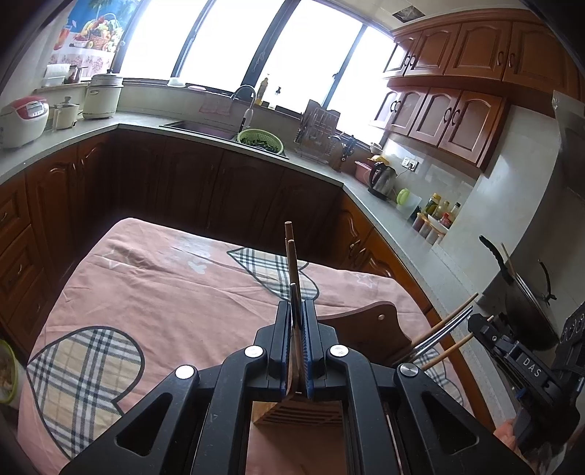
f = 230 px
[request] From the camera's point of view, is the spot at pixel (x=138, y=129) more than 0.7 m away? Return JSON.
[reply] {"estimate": true}
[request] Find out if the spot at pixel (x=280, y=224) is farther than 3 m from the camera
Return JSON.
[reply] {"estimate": false}
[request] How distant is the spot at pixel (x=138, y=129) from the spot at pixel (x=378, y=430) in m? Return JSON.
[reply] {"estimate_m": 1.507}
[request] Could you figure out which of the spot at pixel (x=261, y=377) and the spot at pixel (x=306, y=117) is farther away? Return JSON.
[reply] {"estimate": "spot at pixel (x=306, y=117)"}
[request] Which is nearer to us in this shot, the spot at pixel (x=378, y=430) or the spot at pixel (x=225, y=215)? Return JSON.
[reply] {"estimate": "spot at pixel (x=378, y=430)"}
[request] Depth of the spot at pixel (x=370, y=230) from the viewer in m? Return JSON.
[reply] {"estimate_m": 1.064}
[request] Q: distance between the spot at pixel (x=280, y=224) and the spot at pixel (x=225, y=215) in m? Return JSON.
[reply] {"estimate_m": 0.363}
